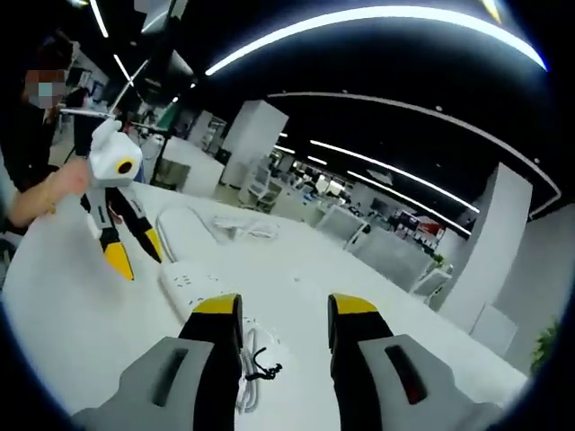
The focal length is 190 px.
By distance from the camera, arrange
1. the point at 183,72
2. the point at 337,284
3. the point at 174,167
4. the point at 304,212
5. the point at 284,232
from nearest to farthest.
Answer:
the point at 337,284, the point at 284,232, the point at 183,72, the point at 174,167, the point at 304,212

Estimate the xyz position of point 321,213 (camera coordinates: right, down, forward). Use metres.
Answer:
(0.480, -0.020, 2.610)

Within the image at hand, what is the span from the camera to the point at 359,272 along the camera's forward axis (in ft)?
2.394

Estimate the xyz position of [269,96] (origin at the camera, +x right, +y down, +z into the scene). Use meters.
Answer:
(-0.414, -2.968, 4.109)

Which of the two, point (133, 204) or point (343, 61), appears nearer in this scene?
point (133, 204)

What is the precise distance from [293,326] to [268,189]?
3.090 m

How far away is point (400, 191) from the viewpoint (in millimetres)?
4104

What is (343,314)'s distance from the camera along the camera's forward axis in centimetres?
8.7

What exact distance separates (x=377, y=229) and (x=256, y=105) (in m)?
4.513

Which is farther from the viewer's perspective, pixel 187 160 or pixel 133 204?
pixel 187 160

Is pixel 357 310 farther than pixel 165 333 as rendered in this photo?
No

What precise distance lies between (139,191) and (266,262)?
44.7cm

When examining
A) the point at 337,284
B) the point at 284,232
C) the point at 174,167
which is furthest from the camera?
the point at 174,167

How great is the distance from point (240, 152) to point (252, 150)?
0.314 metres

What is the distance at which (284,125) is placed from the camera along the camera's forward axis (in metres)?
4.826

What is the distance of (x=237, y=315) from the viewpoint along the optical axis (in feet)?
0.273

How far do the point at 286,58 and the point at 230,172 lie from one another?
295.7 centimetres

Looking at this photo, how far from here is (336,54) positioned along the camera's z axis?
73.34 inches

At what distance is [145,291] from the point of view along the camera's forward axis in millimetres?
198

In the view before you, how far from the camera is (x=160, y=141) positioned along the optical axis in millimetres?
1598

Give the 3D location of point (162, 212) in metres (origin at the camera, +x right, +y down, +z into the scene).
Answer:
(-0.331, -0.006, 0.431)

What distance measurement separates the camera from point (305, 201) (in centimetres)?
289.9

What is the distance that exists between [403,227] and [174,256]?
468.6 cm
